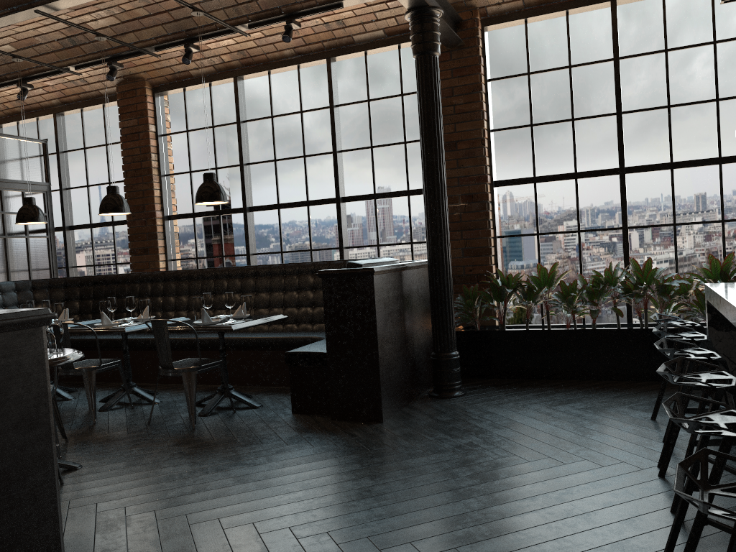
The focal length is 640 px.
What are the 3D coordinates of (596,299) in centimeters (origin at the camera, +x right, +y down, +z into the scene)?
(203, 21, 567)

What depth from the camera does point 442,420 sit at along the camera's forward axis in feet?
15.3

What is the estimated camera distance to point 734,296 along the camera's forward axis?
3430mm

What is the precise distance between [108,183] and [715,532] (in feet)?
26.0

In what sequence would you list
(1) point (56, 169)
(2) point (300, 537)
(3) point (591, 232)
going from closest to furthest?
(2) point (300, 537)
(3) point (591, 232)
(1) point (56, 169)

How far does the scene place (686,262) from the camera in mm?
5829

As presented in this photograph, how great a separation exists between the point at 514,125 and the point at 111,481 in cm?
479

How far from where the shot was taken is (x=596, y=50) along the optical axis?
6.02 meters

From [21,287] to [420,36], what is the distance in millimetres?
5603

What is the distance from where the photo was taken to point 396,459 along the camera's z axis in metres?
3.87

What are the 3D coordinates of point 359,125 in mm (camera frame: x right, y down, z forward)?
(-91, -1654, 7002)

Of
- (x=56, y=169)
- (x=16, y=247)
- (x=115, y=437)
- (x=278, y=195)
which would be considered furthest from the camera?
(x=56, y=169)

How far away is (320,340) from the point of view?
6.00 meters

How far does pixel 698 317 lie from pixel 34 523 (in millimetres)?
5580

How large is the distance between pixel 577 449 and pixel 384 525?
58.2 inches

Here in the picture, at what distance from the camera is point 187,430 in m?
4.86

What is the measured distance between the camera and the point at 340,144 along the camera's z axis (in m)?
7.11

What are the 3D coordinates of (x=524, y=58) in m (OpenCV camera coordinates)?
(1.54, -2.14, 6.28)

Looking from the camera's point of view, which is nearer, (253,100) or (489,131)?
(489,131)

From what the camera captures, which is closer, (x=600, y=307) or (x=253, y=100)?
(x=600, y=307)

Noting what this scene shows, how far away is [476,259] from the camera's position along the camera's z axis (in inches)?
251

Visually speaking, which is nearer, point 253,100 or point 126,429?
point 126,429

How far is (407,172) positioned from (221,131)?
2.45 m
